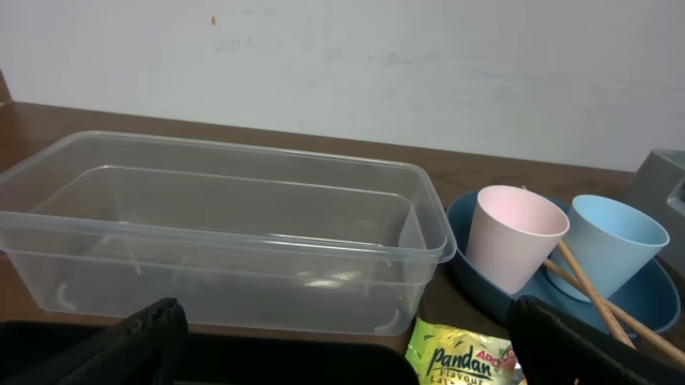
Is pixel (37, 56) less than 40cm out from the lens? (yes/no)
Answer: No.
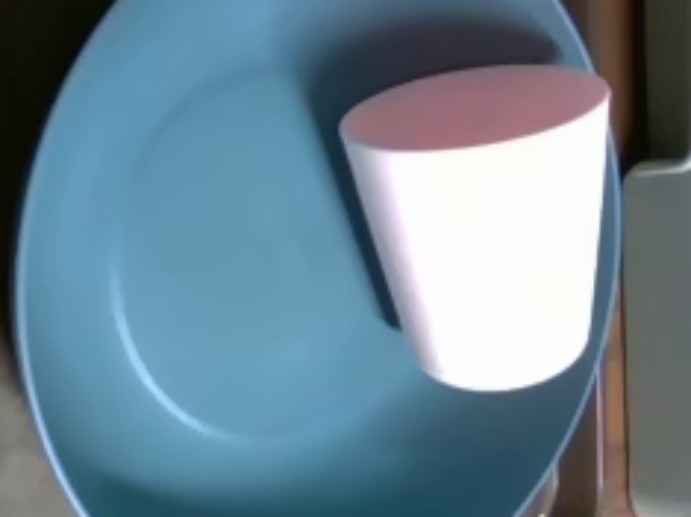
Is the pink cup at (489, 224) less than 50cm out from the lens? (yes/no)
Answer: Yes.
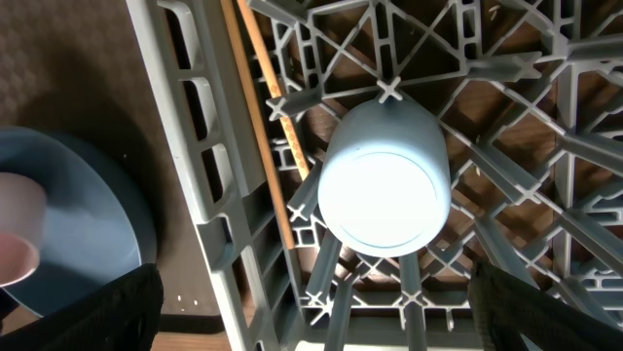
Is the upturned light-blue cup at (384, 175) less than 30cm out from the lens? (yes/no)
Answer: Yes.
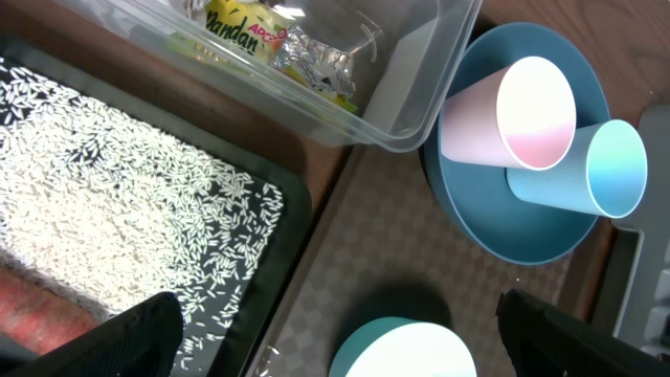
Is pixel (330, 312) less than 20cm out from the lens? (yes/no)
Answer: No.
